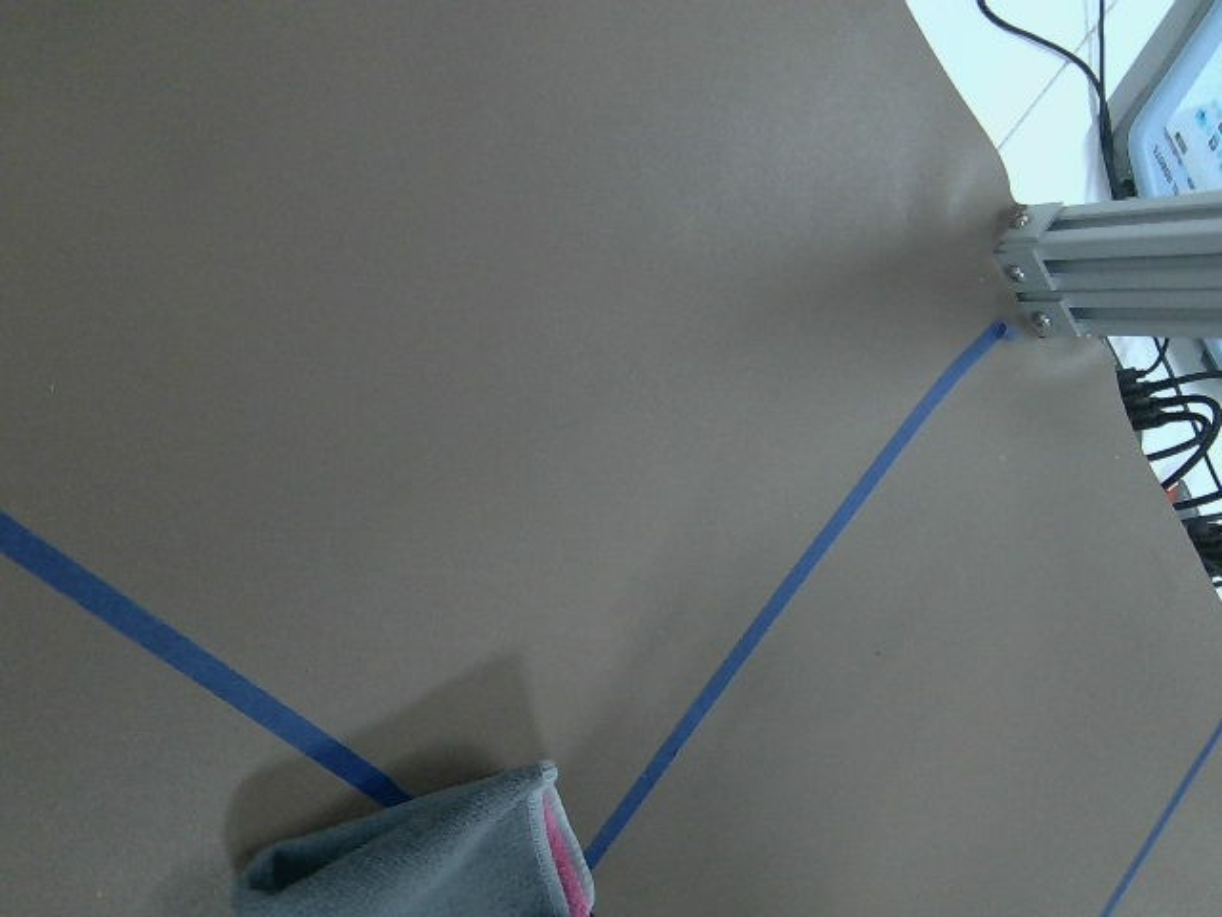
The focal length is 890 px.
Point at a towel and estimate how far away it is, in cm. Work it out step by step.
Location: (489, 849)
Endpoints: (291, 839), (575, 839)
Size in pixels = 575 - 291 = 284 px
Actual size ≈ 11.2 cm
Depth = focal length × actual size / size in pixels = 890 × 11.2 / 284 = 35.1 cm
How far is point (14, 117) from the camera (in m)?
0.257
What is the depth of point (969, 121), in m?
0.428
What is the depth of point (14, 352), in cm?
26.6
